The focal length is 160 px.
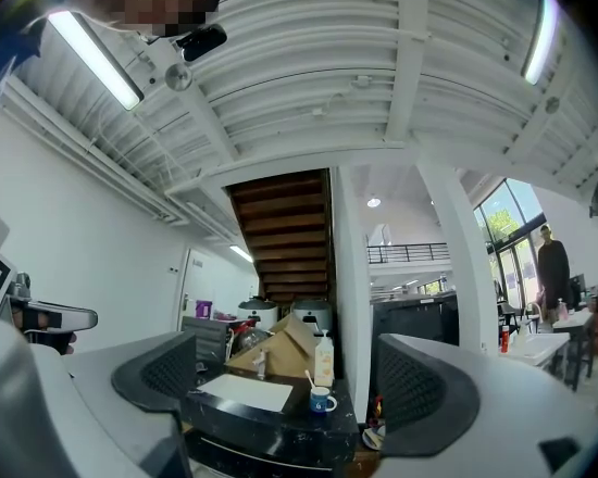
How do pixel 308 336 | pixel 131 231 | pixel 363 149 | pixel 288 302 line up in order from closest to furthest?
pixel 308 336 < pixel 363 149 < pixel 131 231 < pixel 288 302

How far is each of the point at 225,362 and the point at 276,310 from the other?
105.6 cm

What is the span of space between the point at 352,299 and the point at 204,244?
3055 millimetres

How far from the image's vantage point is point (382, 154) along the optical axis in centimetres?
145.3

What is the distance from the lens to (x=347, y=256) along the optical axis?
5.010 feet

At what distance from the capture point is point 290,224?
7.188 ft

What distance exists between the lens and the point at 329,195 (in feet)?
7.37

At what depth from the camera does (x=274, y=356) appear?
835 mm

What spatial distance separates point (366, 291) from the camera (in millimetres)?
1105

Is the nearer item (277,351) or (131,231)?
(277,351)

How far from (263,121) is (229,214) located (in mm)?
1417

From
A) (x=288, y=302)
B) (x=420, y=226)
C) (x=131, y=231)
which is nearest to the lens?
(x=131, y=231)

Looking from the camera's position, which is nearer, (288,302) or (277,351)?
(277,351)

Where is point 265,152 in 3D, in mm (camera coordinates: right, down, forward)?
(-323, -890, 1571)

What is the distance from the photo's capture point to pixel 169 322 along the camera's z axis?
2010 millimetres

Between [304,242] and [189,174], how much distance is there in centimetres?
172.1

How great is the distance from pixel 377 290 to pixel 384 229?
2.93 meters

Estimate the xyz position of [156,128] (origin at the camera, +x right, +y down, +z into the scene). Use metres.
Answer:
(-1.405, -1.174, 1.155)

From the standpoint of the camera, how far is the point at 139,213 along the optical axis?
1.73m

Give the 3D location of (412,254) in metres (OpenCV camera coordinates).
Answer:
(4.807, 0.583, 6.292)

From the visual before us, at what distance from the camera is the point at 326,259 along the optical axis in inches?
96.83

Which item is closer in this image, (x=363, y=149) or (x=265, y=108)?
(x=265, y=108)

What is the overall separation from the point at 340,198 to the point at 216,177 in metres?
1.36
